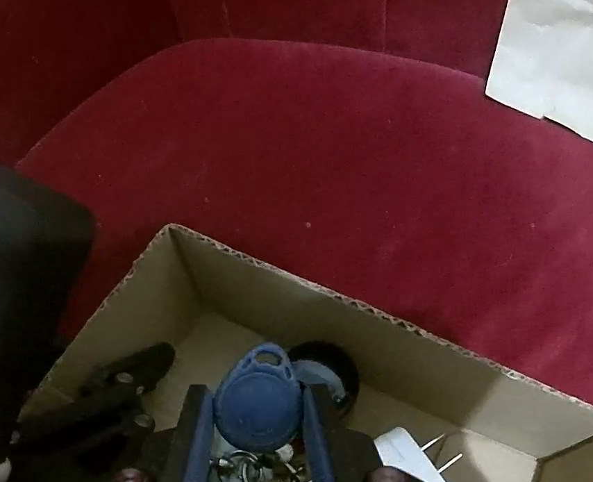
> Please identify which of pixel (199, 446) and pixel (467, 345) is nearest the camera.
Between pixel (199, 446) and pixel (467, 345), the lens is nearest to pixel (199, 446).
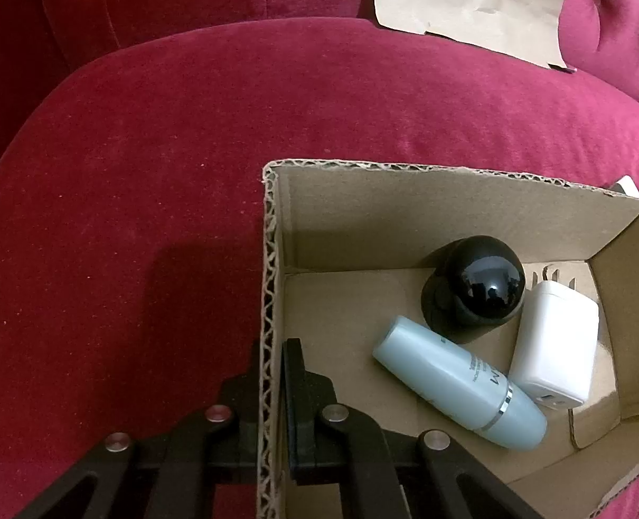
> Please identify which of pixel (185, 285) and pixel (110, 167) is nearest the camera.
Between pixel (185, 285) and pixel (110, 167), the lens is nearest to pixel (185, 285).
